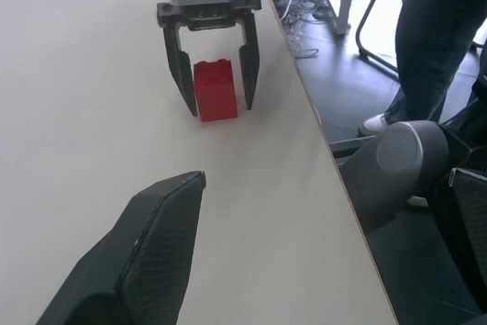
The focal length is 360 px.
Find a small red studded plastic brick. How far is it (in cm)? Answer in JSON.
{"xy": [214, 78], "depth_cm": 28.2}
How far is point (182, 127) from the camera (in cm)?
29.1
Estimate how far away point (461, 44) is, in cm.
85.8
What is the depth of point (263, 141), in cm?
28.0
